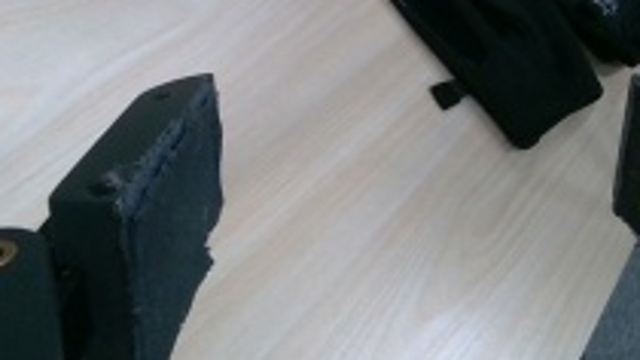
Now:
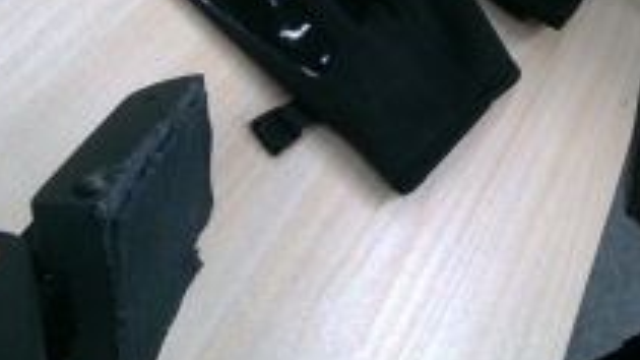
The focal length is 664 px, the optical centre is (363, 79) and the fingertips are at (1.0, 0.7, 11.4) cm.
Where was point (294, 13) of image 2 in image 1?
[460, 26]
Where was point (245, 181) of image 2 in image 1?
[423, 123]
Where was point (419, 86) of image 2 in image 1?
[535, 84]
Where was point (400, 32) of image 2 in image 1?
[525, 47]
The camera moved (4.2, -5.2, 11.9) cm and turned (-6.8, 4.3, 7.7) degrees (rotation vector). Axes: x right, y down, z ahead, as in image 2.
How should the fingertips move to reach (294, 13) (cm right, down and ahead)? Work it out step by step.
Same point in image 1: (460, 26)
Lens distortion: small
Without the rotation = (460, 26) rotated by (6.8, -4.3, -7.7) degrees = (398, -63)
Parallax in x = 398 - 294 = 104 px
Pixels from centre = 398 - 363 = 35 px
Depth = (focal length × move right - pixels from centre × move ahead) / parallax = (664 × 4.2 - 35 × 11.9) / 104 = (2788.8 - 416.5) / 104 = 2372.3 / 104 = 22.8 cm
Right of the camera = (x - centre x) × depth / focal length = (294 - 363) × 22.8 / 664 = -2.4 cm
Down from the camera = (y - centre y) × depth / focal length = (13 - 79) × 22.8 / 664 = -2.3 cm
Offset = (right, down, depth) - fingertips = (-2.4, -2.3, 22.8) - (1.0, 0.7, 11.4) = (-3.4, -3.0, 11.4) cm
Between the fingers? no
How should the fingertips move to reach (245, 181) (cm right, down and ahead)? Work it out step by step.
Same point in image 1: (423, 123)
Lens distortion: small
Without the rotation = (423, 123) rotated by (6.8, -4.3, -7.7) degrees = (373, 39)
Parallax in y = 39 - 181 = -142 px
Pixels from centre = 39 - 79 = -40 px
Depth = (focal length × move down - pixels from centre × move ahead) / parallax = (664 × (-5.2) - (-40) × 11.9) / (-142) = (-3452.8 - (-476)) / (-142) = -2976.8 / (-142) = 21.0 cm
Right of the camera = (x - centre x) × depth / focal length = (245 - 363) × 21.0 / 664 = -3.7 cm
Down from the camera = (y - centre y) × depth / focal length = (181 - 79) × 21.0 / 664 = 3.2 cm
Offset = (right, down, depth) - fingertips = (-3.7, 3.2, 21.0) - (1.0, 0.7, 11.4) = (-4.7, 2.5, 9.6) cm
Between the fingers? no
